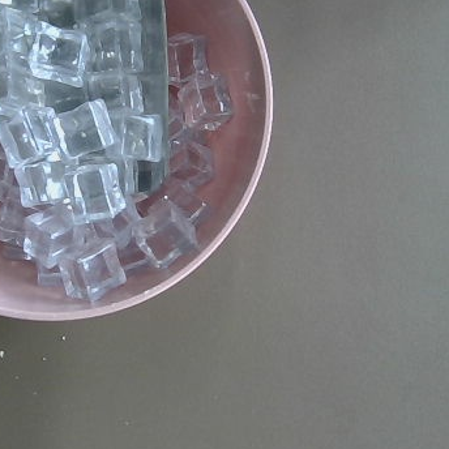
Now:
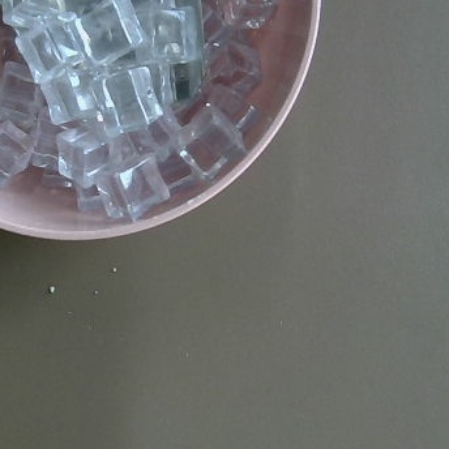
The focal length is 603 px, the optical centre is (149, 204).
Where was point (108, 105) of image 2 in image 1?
[77, 195]
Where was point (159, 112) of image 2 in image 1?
[123, 205]
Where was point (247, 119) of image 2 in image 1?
[199, 214]
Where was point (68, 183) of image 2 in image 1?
[28, 256]
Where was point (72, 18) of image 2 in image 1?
[50, 114]
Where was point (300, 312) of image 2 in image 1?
[235, 388]
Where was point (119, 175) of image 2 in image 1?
[82, 261]
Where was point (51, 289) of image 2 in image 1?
[0, 353]
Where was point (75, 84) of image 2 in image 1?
[47, 171]
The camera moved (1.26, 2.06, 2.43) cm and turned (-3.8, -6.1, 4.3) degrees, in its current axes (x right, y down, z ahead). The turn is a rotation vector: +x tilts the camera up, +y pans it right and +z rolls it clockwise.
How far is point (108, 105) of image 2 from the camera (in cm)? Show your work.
Same point in image 1: (77, 195)
Lens distortion: small
With the camera's turn undone = (77, 195) rotated by (3.8, 6.1, -4.3) degrees = (139, 158)
Disparity in y = 158 - 105 = 53 px
Pixels from centre = 158 - 204 = -46 px
Depth = (focal length * move down - pixels from centre * move ahead) / disparity = (603 * 2.06 - (-46) * 2.43) / 53 = (1242.18 - (-111.78)) / 53 = 1353.96 / 53 = 25.5 cm
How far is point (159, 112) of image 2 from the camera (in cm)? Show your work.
Same point in image 1: (123, 205)
Lens distortion: small
With the camera's turn undone = (123, 205) rotated by (3.8, 6.1, -4.3) degrees = (186, 164)
Disparity in y = 164 - 112 = 52 px
Pixels from centre = 164 - 204 = -40 px
Depth = (focal length * move down - pixels from centre * move ahead) / disparity = (603 * 2.06 - (-40) * 2.43) / 52 = (1242.18 - (-97.2)) / 52 = 1339.38 / 52 = 25.8 cm
